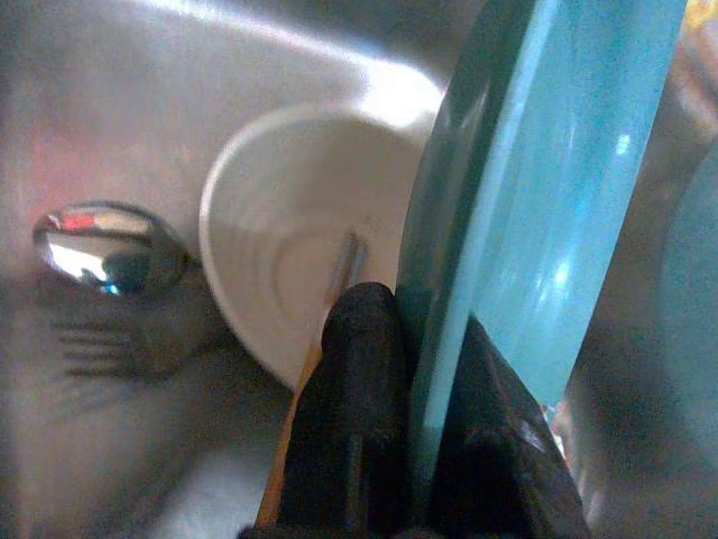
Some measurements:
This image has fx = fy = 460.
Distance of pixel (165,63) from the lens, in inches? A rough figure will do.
Approximately 9 in
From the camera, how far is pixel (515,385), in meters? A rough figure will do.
Approximately 0.06 m
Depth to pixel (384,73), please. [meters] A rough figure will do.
Approximately 0.32 m
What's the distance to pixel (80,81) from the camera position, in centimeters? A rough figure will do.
Approximately 20 cm
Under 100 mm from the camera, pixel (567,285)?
No
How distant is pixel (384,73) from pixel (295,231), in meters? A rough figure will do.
Approximately 0.15 m
